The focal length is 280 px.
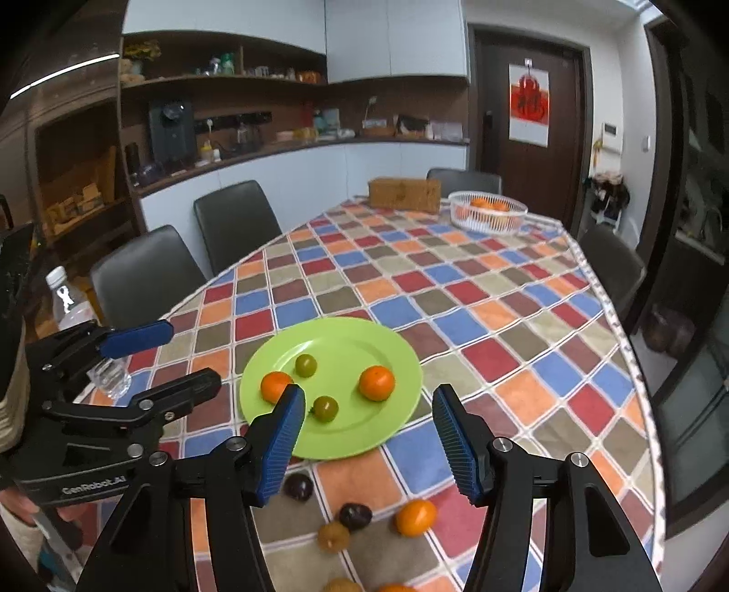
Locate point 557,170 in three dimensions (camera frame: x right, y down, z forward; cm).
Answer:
(152.7, -116.2, 167.0)

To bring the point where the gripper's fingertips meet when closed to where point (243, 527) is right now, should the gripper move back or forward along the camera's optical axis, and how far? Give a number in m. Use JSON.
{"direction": "back", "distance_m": 0.081}

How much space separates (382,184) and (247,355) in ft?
2.549

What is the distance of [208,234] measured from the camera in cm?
94.4

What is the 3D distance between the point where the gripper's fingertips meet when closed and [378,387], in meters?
0.169

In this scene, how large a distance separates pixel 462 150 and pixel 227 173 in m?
1.454

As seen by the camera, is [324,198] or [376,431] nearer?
[376,431]

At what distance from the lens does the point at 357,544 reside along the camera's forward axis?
0.182 m

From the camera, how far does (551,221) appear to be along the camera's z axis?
906 millimetres

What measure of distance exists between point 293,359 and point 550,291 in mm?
505

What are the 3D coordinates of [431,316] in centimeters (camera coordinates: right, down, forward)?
(9.9, 0.5, 43.9)

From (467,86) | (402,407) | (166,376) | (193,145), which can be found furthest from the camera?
(467,86)

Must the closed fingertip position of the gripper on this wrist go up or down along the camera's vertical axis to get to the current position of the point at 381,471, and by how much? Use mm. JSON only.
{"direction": "down", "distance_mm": 117}

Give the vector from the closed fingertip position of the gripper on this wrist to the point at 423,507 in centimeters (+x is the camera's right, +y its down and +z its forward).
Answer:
(4.4, 12.3, 5.9)

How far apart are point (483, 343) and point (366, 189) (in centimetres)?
188.5

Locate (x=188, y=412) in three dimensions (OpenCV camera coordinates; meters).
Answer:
(-0.090, 0.049, 0.113)

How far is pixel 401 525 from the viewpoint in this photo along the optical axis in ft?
0.599

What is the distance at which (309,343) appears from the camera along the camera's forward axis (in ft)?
1.261

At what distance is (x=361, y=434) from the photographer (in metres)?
0.264

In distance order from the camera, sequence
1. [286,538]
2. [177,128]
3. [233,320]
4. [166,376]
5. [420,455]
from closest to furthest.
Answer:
1. [286,538]
2. [420,455]
3. [166,376]
4. [233,320]
5. [177,128]

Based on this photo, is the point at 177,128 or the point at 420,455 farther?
the point at 177,128

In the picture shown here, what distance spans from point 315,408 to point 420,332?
19.8cm

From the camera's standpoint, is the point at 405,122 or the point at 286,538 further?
the point at 405,122

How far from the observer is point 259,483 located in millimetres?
66

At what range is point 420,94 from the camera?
161.4cm

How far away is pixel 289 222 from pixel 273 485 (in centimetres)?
158.3

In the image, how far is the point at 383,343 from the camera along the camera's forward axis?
371 mm
